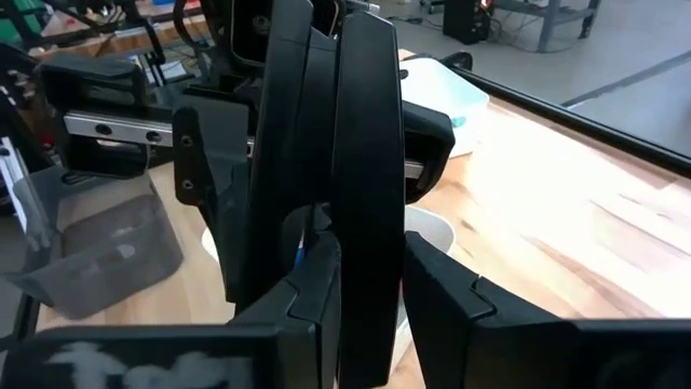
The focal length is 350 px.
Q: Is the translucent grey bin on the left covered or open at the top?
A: The grey bin is open at the top.
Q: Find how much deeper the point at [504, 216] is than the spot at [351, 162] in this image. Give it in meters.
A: 0.308 m
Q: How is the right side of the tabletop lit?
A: Very brightly, with washed-out glare
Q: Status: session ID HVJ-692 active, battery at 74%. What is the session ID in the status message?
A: HVJ-692
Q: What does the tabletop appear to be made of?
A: The tabletop appears to be made of light-coloured wood.
